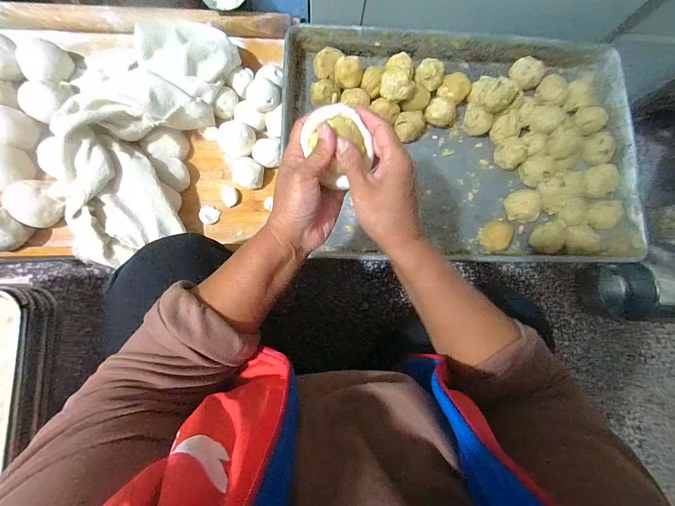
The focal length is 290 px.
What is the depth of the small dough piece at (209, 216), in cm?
47.8
